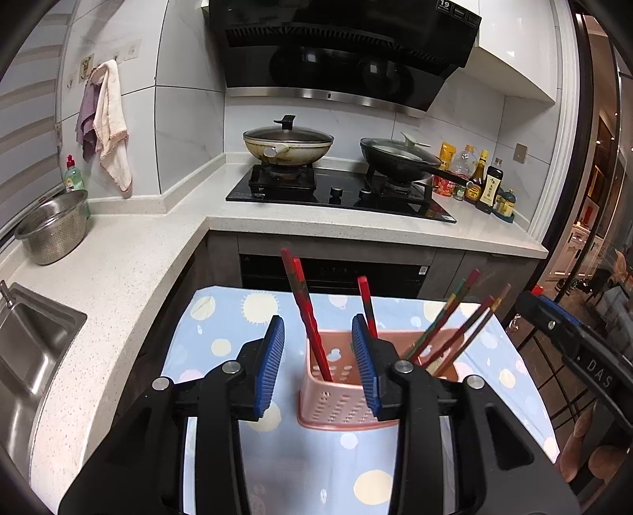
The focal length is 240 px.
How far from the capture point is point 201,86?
2.050ft

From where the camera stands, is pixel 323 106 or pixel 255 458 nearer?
pixel 255 458

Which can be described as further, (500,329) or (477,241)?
(477,241)

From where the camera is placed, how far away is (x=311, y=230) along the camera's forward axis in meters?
0.62

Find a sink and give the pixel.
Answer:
(28, 357)

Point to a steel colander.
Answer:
(54,226)

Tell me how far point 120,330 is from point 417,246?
2.421ft

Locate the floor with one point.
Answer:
(554, 357)

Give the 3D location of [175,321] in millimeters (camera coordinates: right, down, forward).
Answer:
(-276, 124, 405)

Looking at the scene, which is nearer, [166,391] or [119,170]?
[166,391]

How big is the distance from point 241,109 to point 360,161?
0.61m

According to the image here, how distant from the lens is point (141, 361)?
0.29 meters

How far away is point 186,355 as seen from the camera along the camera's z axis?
32.2 cm

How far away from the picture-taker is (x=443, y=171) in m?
0.64

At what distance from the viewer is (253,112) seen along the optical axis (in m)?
0.94

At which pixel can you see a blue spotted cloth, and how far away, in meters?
(222, 341), 0.357 meters

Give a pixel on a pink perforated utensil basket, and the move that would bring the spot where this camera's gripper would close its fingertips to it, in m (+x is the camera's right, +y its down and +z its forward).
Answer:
(336,400), offset (0.019, 0.103, 0.074)

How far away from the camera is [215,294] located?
0.42m

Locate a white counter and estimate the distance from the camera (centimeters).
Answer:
(119,277), 35.2 centimeters

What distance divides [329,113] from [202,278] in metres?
0.87

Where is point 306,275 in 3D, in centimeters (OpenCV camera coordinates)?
(-3.3, 5.3, 72.6)

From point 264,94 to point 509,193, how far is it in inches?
47.79

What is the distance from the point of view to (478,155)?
0.98 m
